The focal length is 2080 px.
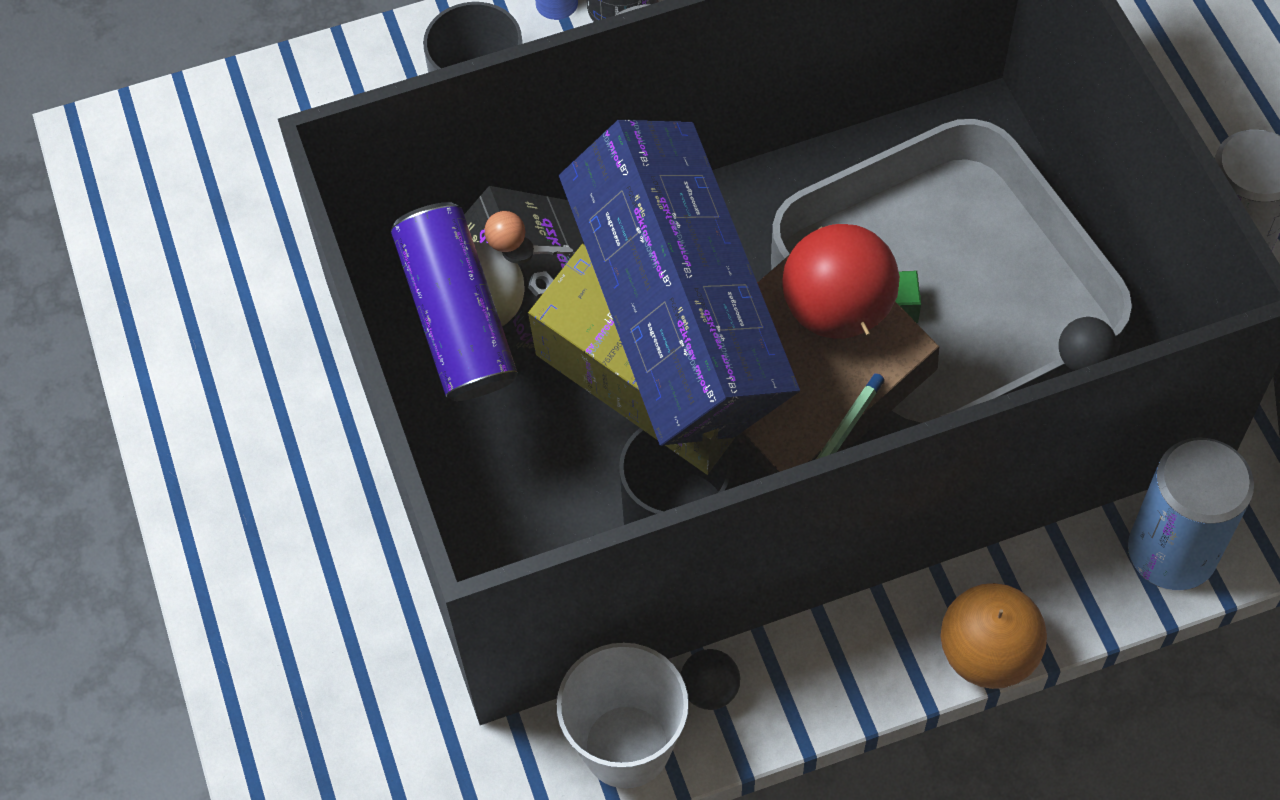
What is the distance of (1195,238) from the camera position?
1489mm

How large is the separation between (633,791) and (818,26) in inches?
23.44

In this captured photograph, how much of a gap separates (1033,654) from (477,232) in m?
0.52

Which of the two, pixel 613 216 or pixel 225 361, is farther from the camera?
pixel 225 361

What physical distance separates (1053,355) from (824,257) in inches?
10.96

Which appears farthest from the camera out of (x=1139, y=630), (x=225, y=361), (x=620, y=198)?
(x=225, y=361)

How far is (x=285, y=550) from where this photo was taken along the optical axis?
1.56 m

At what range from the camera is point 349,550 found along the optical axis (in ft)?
5.12

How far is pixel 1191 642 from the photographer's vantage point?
7.060ft

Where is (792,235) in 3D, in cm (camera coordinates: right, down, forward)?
(12.3, -13.2, 167.8)

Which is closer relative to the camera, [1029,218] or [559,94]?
[559,94]

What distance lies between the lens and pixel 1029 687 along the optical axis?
1.50m

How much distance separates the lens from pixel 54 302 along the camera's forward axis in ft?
7.85

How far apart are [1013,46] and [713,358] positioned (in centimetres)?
52.0

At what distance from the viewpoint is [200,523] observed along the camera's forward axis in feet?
5.17

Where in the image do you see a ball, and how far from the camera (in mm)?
(504,231), 1497 mm

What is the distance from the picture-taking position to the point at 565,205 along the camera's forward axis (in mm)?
1641

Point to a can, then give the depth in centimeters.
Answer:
(1190,513), 142.2 centimeters

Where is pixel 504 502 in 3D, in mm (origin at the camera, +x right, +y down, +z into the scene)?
(-102, 77, 1572)
